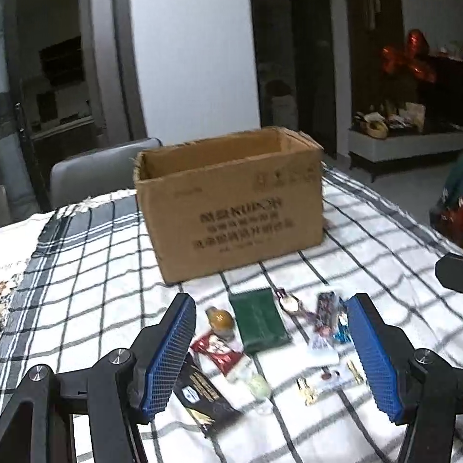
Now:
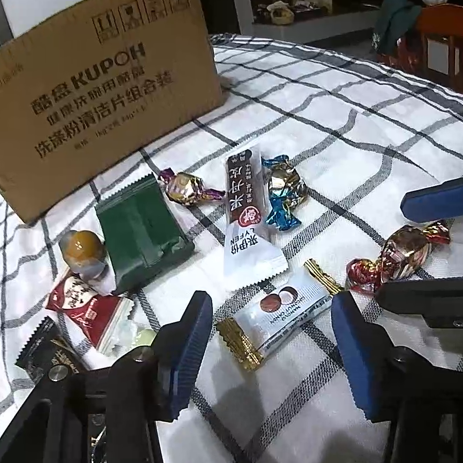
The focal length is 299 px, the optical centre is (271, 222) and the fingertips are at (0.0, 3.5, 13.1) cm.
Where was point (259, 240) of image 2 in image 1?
[328, 345]
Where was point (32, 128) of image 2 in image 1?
[195, 230]
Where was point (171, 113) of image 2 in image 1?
[286, 244]
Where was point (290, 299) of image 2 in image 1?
[335, 376]
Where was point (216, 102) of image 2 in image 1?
[316, 242]
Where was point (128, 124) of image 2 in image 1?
[258, 246]
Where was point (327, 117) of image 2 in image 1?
[385, 275]
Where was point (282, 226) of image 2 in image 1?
[341, 341]
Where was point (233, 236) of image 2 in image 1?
[315, 340]
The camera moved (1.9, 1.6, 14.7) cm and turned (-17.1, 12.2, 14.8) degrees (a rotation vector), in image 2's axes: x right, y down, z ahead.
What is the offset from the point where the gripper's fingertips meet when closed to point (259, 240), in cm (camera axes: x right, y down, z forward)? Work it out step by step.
Match in image 1: (328, 345)
Lens distortion: too large to triangulate
Estimated depth ~ 14.6 cm
Right of the camera = (x - centre x) * depth / focal length = (259 - 271) * 14.6 / 299 = -0.6 cm
Down from the camera = (y - centre y) * depth / focal length = (240 - 222) * 14.6 / 299 = 0.9 cm
Offset = (right, down, depth) - fingertips = (-0.6, 0.9, 14.6) - (0.0, 3.5, 13.1) = (-0.6, -2.6, 1.5) cm
Between the fingers? no
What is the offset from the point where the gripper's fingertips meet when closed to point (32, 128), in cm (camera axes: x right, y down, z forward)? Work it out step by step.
Match in image 1: (195, 230)
Lens distortion: too large to triangulate
Estimated depth ~ 17.1 cm
Right of the camera ~ -18.9 cm
Down from the camera ~ -7.4 cm
Offset = (right, down, depth) - fingertips = (-18.9, -7.4, 17.1) - (0.0, 3.5, 13.1) = (-18.9, -10.9, 4.0) cm
Between the fingers? no
